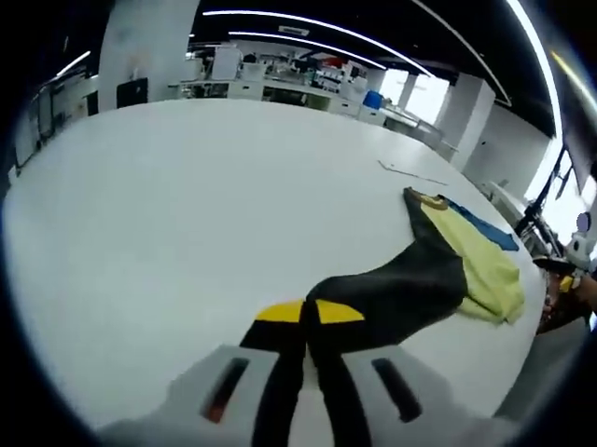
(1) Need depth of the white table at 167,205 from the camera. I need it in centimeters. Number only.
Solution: 20.7
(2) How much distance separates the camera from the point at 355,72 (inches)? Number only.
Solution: 159.3
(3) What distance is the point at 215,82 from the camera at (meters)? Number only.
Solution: 1.578
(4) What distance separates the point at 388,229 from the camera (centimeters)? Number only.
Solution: 27.5
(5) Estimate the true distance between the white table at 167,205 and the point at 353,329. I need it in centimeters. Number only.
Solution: 24.9
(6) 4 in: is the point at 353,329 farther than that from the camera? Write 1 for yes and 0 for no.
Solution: 0
